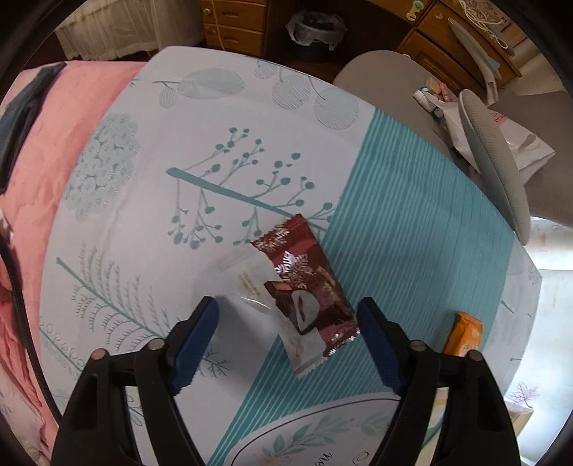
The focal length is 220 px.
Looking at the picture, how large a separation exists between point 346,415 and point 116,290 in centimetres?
18.9

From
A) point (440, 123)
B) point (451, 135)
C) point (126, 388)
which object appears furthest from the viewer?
point (440, 123)

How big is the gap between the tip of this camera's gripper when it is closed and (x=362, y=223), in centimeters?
6.8

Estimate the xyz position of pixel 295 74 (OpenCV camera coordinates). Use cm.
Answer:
(0.8, -13.2, 13.5)

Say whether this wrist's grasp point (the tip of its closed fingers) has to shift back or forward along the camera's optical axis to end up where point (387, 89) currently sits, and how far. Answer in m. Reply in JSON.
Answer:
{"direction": "forward", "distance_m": 0.239}

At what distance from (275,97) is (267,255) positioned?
11.1 centimetres

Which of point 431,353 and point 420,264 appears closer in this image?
point 431,353

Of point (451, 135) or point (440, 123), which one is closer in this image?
point (451, 135)

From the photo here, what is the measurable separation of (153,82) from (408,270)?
0.248 metres

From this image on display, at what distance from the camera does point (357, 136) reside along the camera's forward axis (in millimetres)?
137

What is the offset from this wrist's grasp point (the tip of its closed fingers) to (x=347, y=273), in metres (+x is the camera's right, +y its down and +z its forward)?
(0.038, -0.016, 0.000)

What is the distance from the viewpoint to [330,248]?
13.0cm

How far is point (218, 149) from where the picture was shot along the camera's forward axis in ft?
0.412

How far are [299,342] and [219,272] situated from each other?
0.194 ft

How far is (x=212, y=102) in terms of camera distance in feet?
0.415

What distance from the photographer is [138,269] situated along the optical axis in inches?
4.55

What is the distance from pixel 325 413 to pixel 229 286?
4.60 inches

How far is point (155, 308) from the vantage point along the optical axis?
0.116 meters

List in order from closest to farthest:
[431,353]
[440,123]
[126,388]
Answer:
[431,353] → [126,388] → [440,123]

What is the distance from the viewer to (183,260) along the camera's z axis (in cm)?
12.0

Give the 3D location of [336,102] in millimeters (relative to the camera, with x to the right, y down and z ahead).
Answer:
(38, -105, 137)

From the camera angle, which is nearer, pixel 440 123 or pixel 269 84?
pixel 269 84

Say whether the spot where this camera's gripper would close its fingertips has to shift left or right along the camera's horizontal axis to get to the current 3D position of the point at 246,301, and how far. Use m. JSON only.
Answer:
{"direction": "left", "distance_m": 0.022}

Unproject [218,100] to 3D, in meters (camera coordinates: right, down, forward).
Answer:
(-0.048, -0.101, 0.127)

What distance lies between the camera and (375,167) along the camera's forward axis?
0.138 meters

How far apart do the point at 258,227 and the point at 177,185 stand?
58mm

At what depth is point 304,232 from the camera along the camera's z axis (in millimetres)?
121
